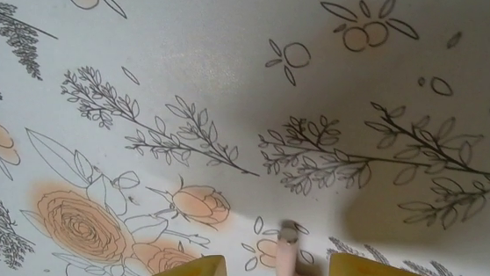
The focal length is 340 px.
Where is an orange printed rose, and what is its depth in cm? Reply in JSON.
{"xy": [75, 221], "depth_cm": 13.0}
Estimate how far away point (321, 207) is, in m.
0.096
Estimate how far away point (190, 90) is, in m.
0.086
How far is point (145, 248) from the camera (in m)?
0.127
